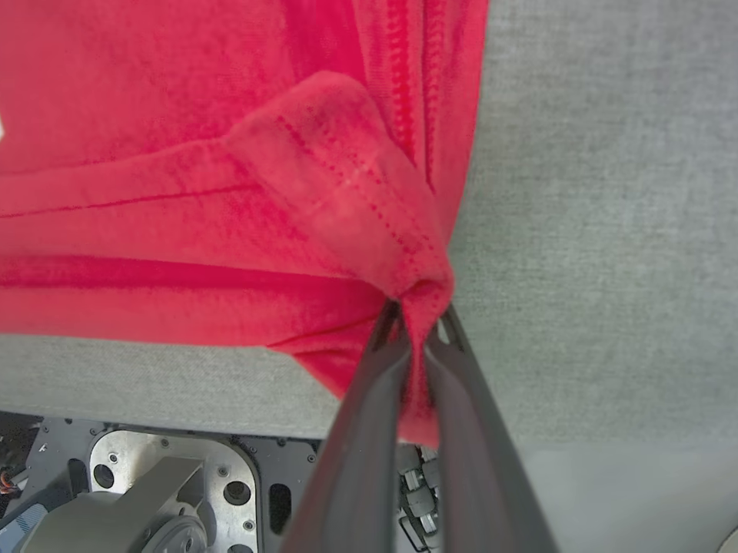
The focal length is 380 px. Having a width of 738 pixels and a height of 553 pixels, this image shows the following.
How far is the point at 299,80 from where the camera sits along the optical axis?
98 mm

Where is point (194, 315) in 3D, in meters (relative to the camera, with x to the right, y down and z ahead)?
(-0.055, 0.012, 0.126)

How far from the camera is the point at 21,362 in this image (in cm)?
15.7

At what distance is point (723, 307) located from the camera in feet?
0.32

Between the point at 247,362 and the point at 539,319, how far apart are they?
3.87 inches

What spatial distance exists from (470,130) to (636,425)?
107mm

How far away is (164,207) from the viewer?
0.12 m

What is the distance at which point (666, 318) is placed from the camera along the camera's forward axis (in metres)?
0.10

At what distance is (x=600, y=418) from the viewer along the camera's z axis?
11.4 centimetres

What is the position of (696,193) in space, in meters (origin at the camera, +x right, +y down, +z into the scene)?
(0.089, -0.023, 0.091)

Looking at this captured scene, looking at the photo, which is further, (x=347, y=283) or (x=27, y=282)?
(x=27, y=282)

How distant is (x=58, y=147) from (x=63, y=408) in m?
0.11

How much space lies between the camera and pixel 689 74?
84 millimetres

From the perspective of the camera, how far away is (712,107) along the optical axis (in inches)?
3.35

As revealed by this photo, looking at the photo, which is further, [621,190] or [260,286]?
[260,286]

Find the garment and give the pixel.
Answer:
[154,191]

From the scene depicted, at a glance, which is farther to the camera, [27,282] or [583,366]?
[27,282]

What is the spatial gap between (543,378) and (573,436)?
2.6cm
